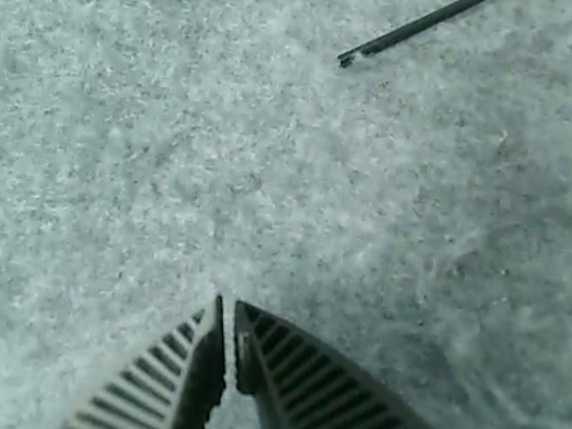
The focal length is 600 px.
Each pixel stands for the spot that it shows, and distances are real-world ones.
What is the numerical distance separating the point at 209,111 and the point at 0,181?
61 millimetres

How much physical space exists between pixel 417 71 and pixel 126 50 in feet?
0.283

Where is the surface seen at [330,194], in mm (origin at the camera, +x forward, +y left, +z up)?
(165, -12, 6)

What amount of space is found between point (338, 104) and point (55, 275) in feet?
0.299

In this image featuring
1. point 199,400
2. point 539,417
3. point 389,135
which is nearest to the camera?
point 199,400

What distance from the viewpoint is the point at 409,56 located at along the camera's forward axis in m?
0.177

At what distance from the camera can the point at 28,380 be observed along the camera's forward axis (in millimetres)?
154

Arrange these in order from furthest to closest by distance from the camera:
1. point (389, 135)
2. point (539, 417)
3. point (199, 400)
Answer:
point (389, 135), point (539, 417), point (199, 400)

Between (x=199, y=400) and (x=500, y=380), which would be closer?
(x=199, y=400)

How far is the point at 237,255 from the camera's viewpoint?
0.528 ft

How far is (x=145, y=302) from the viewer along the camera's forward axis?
15.8cm

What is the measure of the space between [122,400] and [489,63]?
138mm

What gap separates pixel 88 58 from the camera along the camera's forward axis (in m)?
0.179

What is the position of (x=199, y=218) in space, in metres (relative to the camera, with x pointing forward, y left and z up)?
(0.164, 0.024, -0.001)

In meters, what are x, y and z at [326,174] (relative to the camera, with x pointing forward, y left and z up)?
(0.167, -0.011, 0.011)

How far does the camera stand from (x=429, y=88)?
6.83 inches

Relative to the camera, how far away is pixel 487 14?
18.0 centimetres

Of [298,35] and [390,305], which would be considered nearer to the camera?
[390,305]

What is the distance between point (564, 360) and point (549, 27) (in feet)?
0.313

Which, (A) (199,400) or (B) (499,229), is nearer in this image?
(A) (199,400)

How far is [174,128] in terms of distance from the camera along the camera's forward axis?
0.172 meters

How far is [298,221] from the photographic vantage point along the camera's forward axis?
0.536 ft
